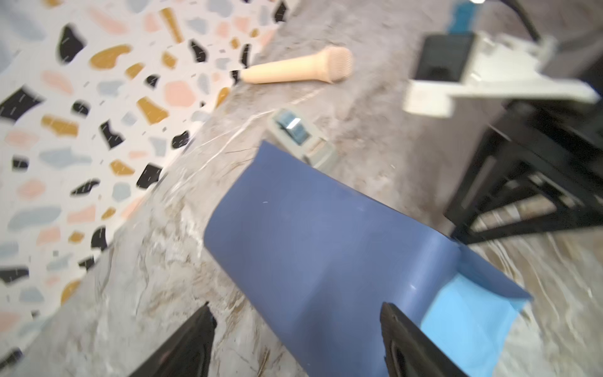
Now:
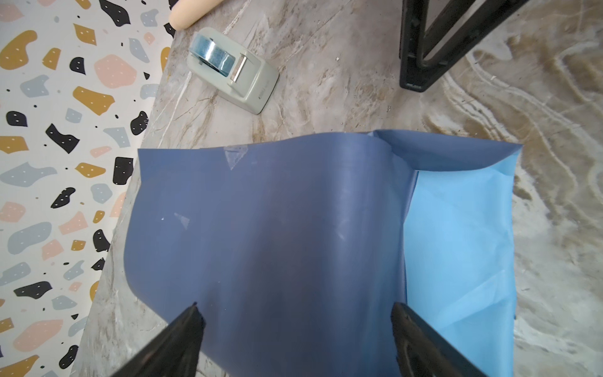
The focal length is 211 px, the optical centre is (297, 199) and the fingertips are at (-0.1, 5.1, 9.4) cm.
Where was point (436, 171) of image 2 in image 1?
[470, 280]
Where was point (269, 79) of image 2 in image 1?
[333, 160]
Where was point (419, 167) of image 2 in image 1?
[461, 272]
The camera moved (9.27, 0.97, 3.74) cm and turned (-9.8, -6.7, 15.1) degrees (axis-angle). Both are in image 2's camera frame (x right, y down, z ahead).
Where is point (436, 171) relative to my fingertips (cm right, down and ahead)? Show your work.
Match in image 1: (470, 280)
Lens distortion: small
Without the rotation = (470, 280) rotated by (9.8, 6.7, -15.1) degrees = (521, 194)
Shift in x = 521 − 436 = 85 px
Pixels from centre = 521 − 297 = 224 px
Depth = (focal length × move right − pixels from centre × move ahead) ÷ shift = (211 × 9.27 − 224 × 3.74) ÷ 85 = (1955.97 − 837.76) ÷ 85 = 1118.21 ÷ 85 = 13.2 cm
Right of the camera ≈ 8.7 cm
Down from the camera ≈ -1.6 cm
Offset = (right, down, depth) − fingertips = (8.7, -1.6, 13.2) − (-0.1, 5.1, 9.4) = (8.8, -6.7, 3.8) cm
Is that point where the fingertips would close? no
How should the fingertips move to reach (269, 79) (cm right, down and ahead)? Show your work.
Match in image 1: (333, 160)
Lens distortion: small
Without the rotation = (333, 160) rotated by (9.8, 6.7, -15.1) degrees = (344, 108)
Shift in x = 344 − 269 = 75 px
Pixels from centre = 344 − 297 = 47 px
Depth = (focal length × move right − pixels from centre × move ahead) ÷ shift = (211 × 9.27 − 47 × 3.74) ÷ 75 = (1955.97 − 175.78) ÷ 75 = 1780.19 ÷ 75 = 23.7 cm
Right of the camera ≈ -3.2 cm
Down from the camera ≈ -12.6 cm
Offset = (right, down, depth) − fingertips = (-3.2, -12.6, 23.7) − (-0.1, 5.1, 9.4) = (-3.1, -17.7, 14.3) cm
Is that point where the fingertips would close? no
